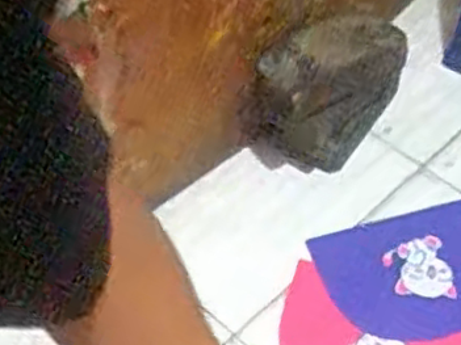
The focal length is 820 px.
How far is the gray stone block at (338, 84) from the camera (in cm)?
119.9
